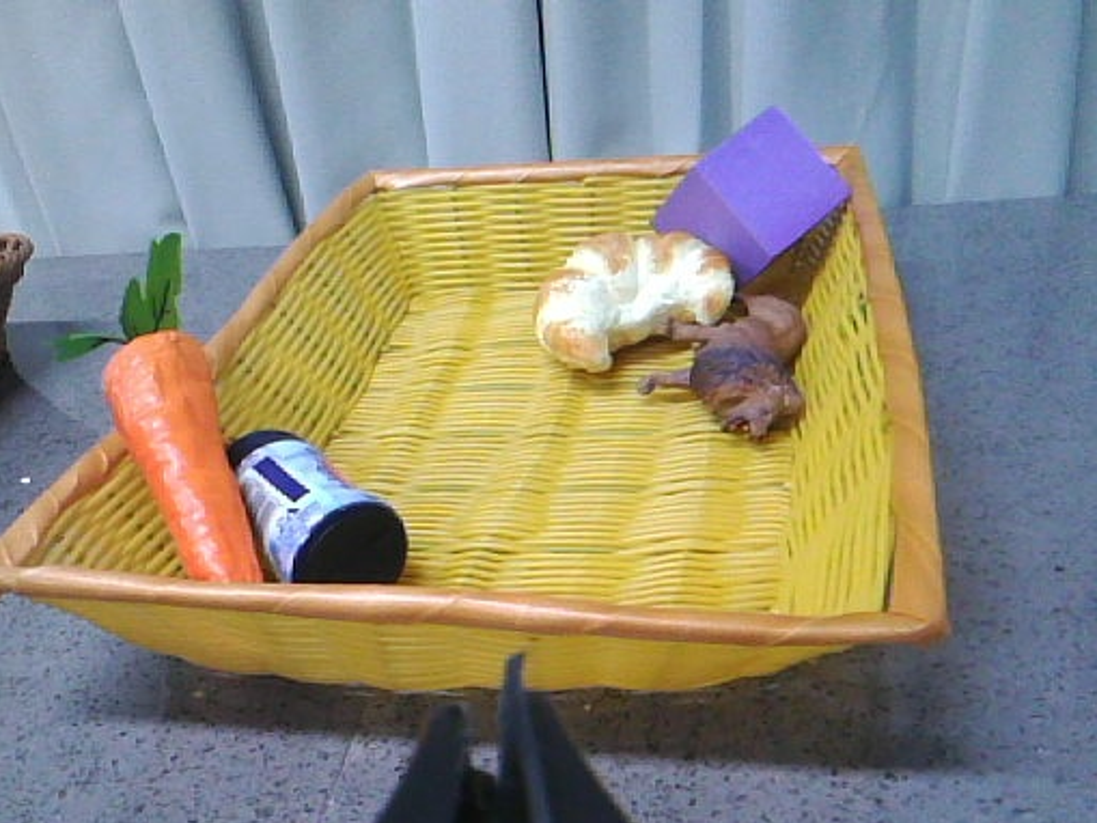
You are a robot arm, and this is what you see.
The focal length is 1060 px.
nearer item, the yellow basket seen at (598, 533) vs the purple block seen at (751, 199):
the yellow basket
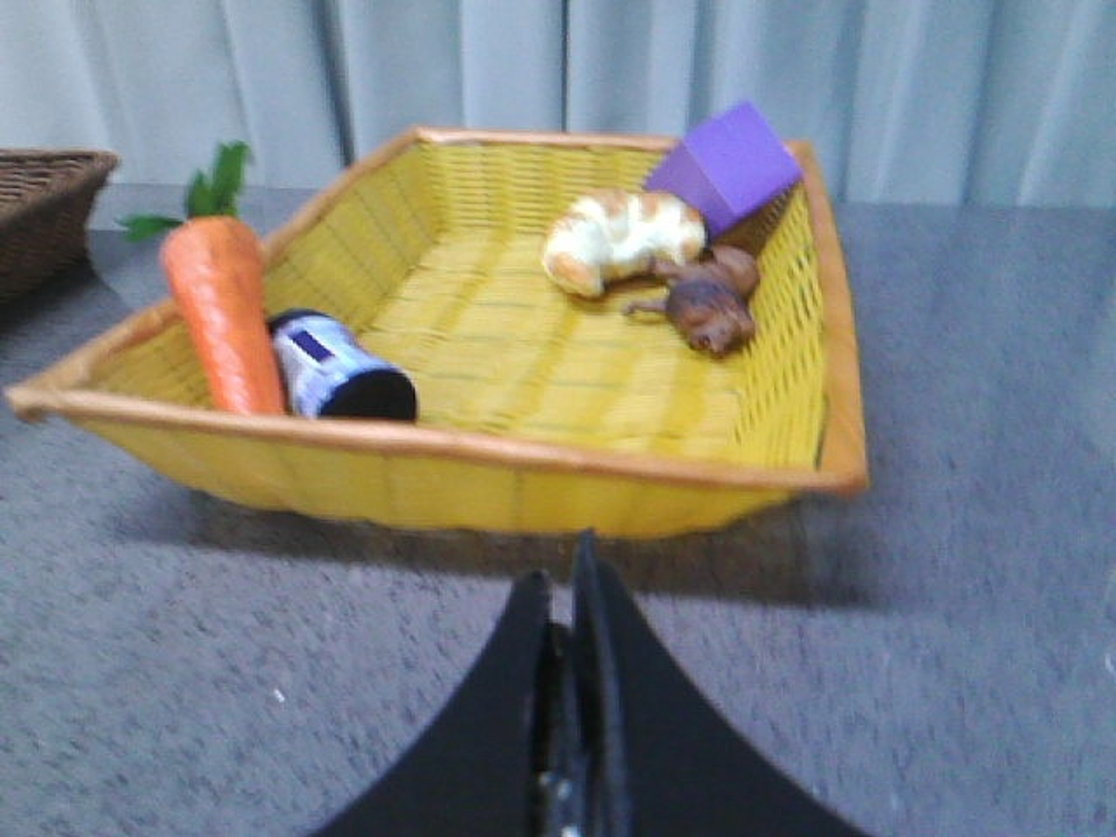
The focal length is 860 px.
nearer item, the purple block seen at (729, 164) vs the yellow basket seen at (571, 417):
the yellow basket
